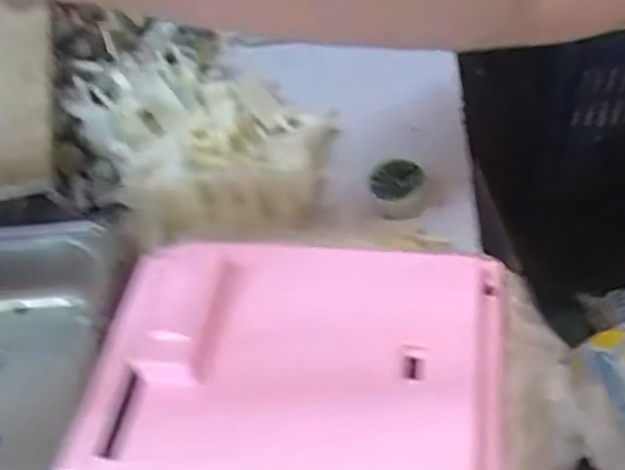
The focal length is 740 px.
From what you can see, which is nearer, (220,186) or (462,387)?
(462,387)

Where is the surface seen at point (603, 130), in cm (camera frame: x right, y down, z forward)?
(41.7, -15.0, 102.9)

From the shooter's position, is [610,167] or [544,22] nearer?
[544,22]

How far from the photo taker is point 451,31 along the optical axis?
33.2 cm

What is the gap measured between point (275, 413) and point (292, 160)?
0.18 meters

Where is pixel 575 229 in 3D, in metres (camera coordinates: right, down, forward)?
(0.404, -0.008, 1.115)

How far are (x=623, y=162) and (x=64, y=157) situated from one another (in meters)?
0.86

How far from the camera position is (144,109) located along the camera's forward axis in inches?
17.38

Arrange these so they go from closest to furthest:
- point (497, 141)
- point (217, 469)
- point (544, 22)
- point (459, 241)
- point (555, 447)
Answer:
point (217, 469), point (555, 447), point (544, 22), point (459, 241), point (497, 141)

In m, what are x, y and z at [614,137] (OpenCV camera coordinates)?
(0.437, -0.140, 1.037)

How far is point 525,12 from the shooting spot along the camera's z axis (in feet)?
1.08

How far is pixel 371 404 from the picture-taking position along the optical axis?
288mm

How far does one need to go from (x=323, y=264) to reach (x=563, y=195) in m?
0.84

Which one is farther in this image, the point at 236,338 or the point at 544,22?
the point at 544,22

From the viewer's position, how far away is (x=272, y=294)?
0.32 metres

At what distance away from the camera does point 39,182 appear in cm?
36.5

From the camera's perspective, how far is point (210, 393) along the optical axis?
11.58 inches

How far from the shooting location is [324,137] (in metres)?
0.46

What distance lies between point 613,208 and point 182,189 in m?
0.87

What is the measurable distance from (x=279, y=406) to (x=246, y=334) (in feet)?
0.11

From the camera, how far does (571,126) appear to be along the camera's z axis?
3.346 feet

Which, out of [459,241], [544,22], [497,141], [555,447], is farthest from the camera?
[497,141]

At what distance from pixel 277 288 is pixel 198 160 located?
0.407ft
